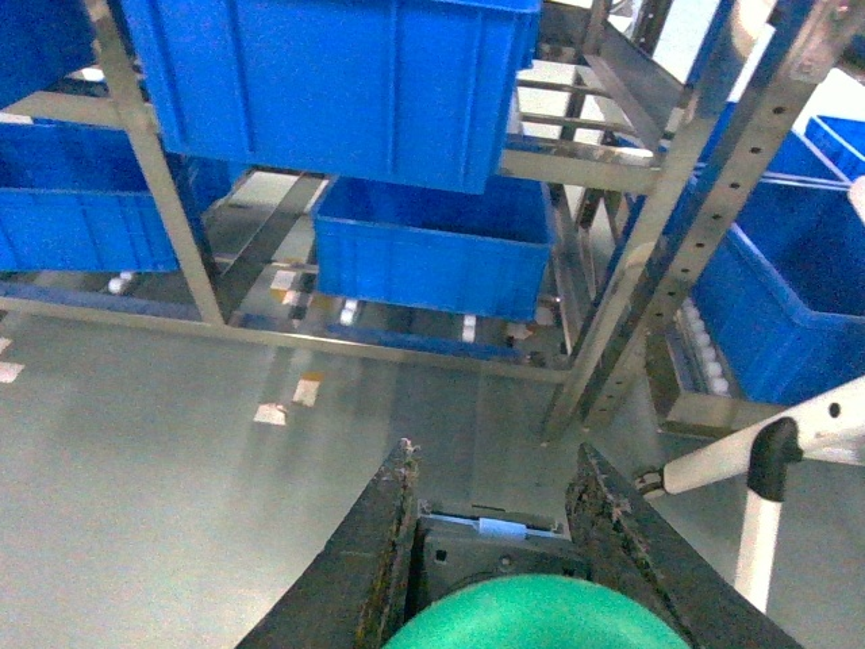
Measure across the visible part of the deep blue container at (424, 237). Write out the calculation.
Physical span ≈ 40.6 cm
Endpoints: (315, 222), (548, 254)
Span in the image = √((548 − 315)² + (254 − 222)²) = 235 px
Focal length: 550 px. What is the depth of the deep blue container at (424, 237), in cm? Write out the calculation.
Distance = focal length × physical span / span in the image = 550 × 40.6 / 235 = 95.0 cm
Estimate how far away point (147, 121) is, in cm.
65.8
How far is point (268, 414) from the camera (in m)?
1.172
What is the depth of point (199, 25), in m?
0.443
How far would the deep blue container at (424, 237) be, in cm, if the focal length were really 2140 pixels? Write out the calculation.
Distance = focal length × physical span / span in the image = 2140 × 40.6 / 235 = 369.7 cm
